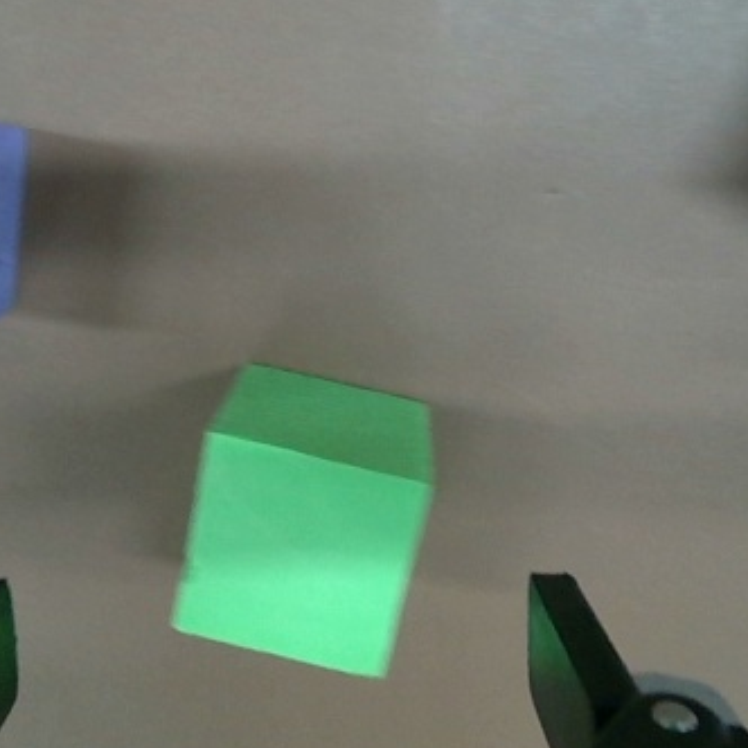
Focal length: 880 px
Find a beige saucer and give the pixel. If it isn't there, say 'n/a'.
n/a
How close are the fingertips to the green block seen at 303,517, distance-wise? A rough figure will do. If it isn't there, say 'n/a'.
Approximately 54 millimetres
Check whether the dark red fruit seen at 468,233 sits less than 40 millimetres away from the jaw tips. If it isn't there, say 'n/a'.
n/a
